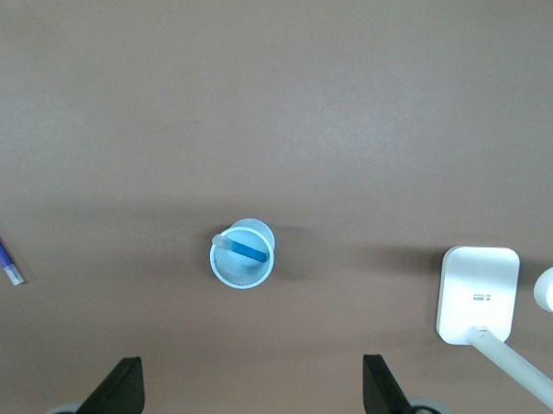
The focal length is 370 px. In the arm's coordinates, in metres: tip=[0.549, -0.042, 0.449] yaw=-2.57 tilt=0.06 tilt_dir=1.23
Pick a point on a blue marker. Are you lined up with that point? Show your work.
Blue marker: at (249, 249)
Spot straight below the gripper: (281, 221)
Offset right in the picture ~ -0.051 m
Offset up in the picture ~ -0.042 m
Picture right, in the arm's axes = (cos(yaw), sin(yaw)) = (cos(-2.57), sin(-2.57)) = (-0.841, -0.541)
Picture up, in the arm's axes = (-sin(yaw), cos(yaw)) = (0.541, -0.841)
Move = offset right * picture right + offset up * picture up = -0.051 * (-0.841, -0.541) + (-0.042) * (0.541, -0.841) = (0.020, 0.063) m
New position = tip + move = (0.549, -0.042) + (0.020, 0.063) = (0.569, 0.021) m
Distance to move = sqrt(0.020**2 + 0.063**2) = 0.066 m
Lined up (within 0.02 m)? 0.066 >= 0.02, so no
